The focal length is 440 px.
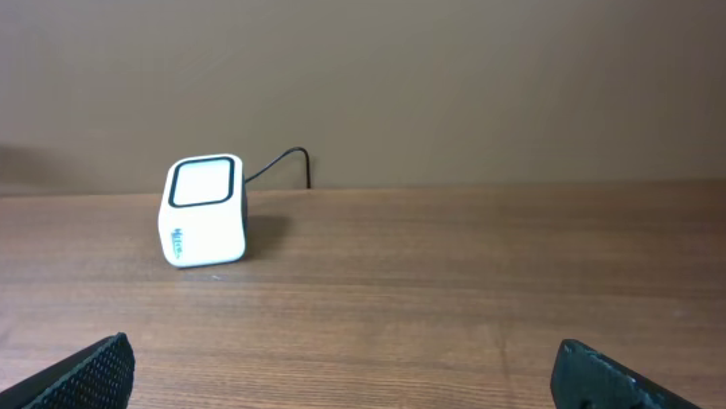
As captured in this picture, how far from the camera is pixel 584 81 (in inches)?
21.62

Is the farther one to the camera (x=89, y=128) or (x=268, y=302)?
(x=89, y=128)

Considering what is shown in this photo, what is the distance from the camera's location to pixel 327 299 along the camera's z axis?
0.411 metres

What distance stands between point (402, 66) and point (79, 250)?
461mm

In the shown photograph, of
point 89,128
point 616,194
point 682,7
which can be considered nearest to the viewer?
point 682,7

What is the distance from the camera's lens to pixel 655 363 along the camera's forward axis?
1.078ft

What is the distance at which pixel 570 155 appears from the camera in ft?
1.954

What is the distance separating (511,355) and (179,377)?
258mm

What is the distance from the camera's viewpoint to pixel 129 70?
0.579 meters

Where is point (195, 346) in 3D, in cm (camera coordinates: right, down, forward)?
(-14.2, 12.0, 36.3)

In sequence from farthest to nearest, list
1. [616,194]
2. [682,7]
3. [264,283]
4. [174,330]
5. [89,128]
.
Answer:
1. [89,128]
2. [616,194]
3. [682,7]
4. [264,283]
5. [174,330]

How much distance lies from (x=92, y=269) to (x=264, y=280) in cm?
20.8

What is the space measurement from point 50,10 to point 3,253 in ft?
1.052

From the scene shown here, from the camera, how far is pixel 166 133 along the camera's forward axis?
24.40 inches

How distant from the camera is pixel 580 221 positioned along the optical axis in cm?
51.9

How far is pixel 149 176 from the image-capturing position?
655 millimetres

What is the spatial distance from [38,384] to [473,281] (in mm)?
393

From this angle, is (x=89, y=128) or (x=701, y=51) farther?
(x=89, y=128)

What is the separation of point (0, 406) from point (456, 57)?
55.3 centimetres

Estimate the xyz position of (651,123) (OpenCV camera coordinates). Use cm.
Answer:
(36.7, -10.4, 56.8)

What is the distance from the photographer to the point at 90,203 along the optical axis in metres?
0.640

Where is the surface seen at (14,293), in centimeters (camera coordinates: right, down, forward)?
(-37.0, 9.5, 44.3)

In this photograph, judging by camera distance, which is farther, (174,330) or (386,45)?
(386,45)
